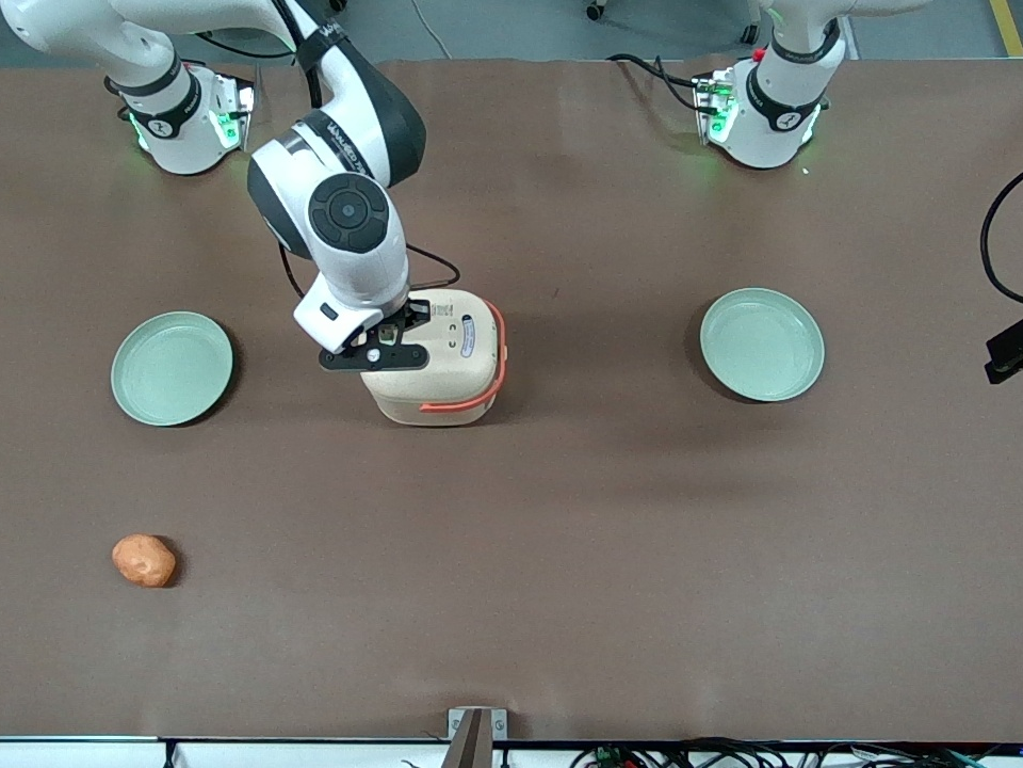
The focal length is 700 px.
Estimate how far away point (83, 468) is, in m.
1.102
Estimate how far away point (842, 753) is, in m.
0.951
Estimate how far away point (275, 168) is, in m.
0.631
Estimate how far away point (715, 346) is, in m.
1.150
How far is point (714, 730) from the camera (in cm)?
95.2
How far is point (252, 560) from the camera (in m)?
1.053
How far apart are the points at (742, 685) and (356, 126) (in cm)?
87.6
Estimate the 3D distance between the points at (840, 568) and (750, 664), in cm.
19.8
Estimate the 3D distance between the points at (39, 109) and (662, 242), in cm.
120.7
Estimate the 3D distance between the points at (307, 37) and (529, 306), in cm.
63.2
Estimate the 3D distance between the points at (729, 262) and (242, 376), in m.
0.846
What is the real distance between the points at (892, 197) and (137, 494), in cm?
137.5
